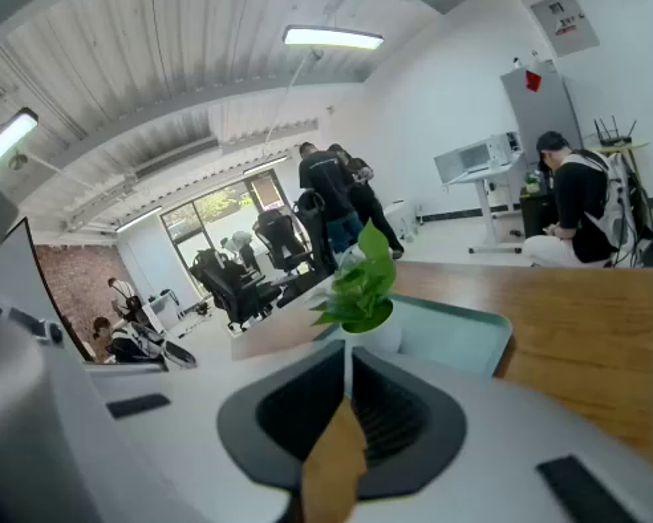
the spot at pixel 186,313 / the spot at pixel 457,141 distance (feet) = 21.4
depth reading for the spot at pixel 186,313 (feet) = 14.9
the spot at pixel 435,142 depth (from camera) (feet) = 7.7
the spot at pixel 349,222 depth (from camera) (feet) = 6.6
